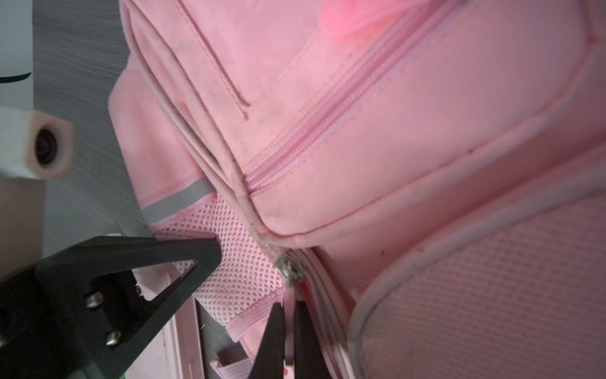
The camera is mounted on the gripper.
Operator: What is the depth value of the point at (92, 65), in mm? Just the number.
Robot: 242
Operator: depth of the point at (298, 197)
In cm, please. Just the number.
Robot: 8.9
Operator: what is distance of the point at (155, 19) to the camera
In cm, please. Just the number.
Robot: 10.9
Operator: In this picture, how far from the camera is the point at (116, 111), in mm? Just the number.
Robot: 132
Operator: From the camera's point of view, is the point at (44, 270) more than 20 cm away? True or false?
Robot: False
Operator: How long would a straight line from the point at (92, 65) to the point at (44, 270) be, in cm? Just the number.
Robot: 25.0
